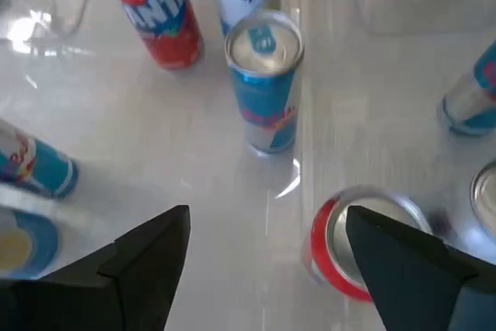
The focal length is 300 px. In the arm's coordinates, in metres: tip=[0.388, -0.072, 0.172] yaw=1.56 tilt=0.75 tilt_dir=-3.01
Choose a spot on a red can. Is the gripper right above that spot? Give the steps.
Red can: pixel (321, 245)
Where the gripper would land: (283, 262)
Gap right in the image ≈ 0.024 m
Gap up in the image ≈ -0.001 m
Image right, in the arm's axes = (cos(yaw), sin(yaw)) = (cos(1.56), sin(1.56)) = (0.011, 1.000)
Image up, in the arm's axes = (-sin(yaw), cos(yaw)) = (-1.000, 0.011)
Move = gap right · image right + gap up · image up = 0.024 · (0.011, 1.000) + (-0.001) · (-1.000, 0.011) = (0.001, 0.024) m
Target = tip + move = (0.388, -0.072) + (0.001, 0.024) = (0.389, -0.048) m
Distance to move = √(0.001² + 0.024²) = 0.024 m
Lined up (within 0.02 m)? 0.024 ≥ 0.02, so no
